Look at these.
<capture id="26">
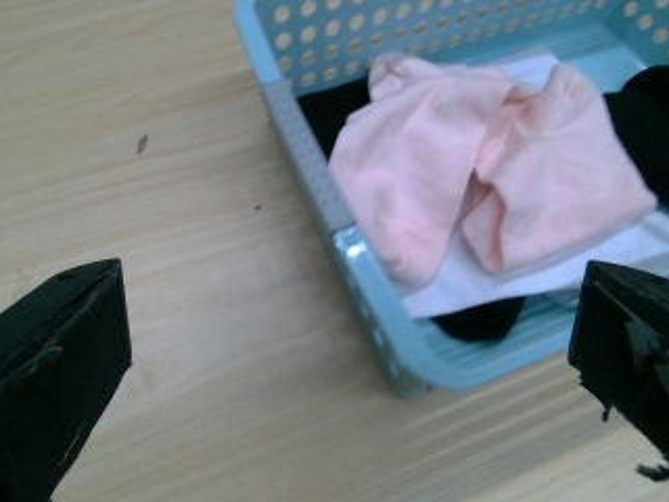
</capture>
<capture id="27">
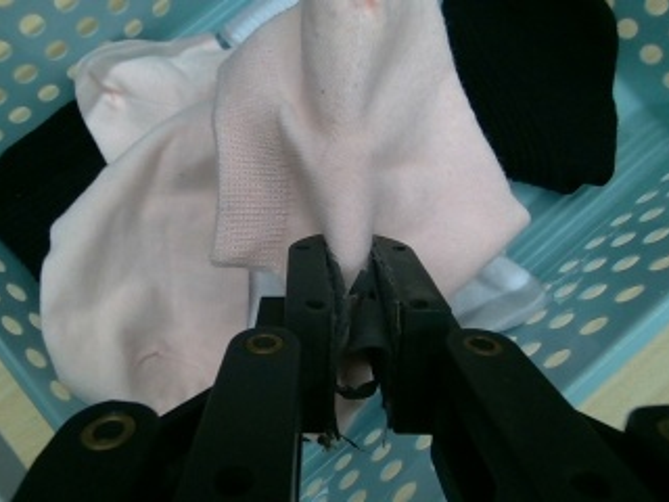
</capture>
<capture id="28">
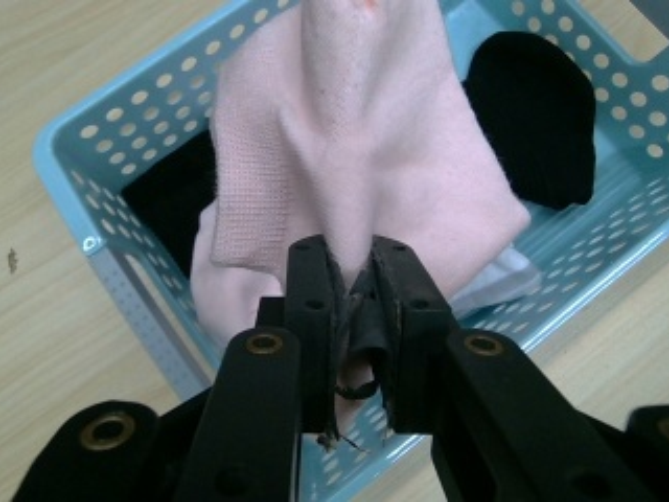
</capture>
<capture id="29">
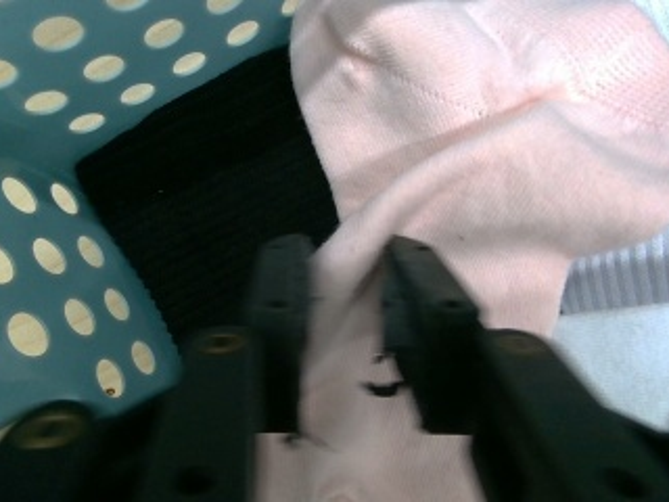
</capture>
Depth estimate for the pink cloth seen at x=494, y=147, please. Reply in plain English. Relative to the camera, the pink cloth seen at x=494, y=147 sits at a depth of 9.2 centimeters.
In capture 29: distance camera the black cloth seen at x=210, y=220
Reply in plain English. The black cloth seen at x=210, y=220 lies at roughly 12.3 centimeters from the camera.
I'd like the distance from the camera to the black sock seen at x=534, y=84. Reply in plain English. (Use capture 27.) The black sock seen at x=534, y=84 sits 20.0 centimeters from the camera.
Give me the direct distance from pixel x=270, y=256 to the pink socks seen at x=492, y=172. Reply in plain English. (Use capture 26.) The pink socks seen at x=492, y=172 lie at a distance from pixel x=270, y=256 of about 12.7 centimeters.
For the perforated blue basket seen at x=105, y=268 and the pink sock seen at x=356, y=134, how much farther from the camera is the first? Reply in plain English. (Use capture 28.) The depth of the perforated blue basket seen at x=105, y=268 minus the depth of the pink sock seen at x=356, y=134 comes out to 9.7 centimeters.
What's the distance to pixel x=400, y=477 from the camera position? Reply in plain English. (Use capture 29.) The picture puts pixel x=400, y=477 at a depth of 11.7 centimeters.
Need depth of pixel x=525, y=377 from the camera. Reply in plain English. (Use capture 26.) Pixel x=525, y=377 has a depth from the camera of 23.0 centimeters.
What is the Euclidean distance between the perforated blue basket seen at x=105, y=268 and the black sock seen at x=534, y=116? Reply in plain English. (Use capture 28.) Measured in 3D, the distance from the perforated blue basket seen at x=105, y=268 to the black sock seen at x=534, y=116 is 25.6 centimeters.
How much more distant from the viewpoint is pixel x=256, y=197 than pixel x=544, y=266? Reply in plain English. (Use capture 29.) The distance from the camera to pixel x=256, y=197 exceeds that to pixel x=544, y=266 by 3.5 centimeters.
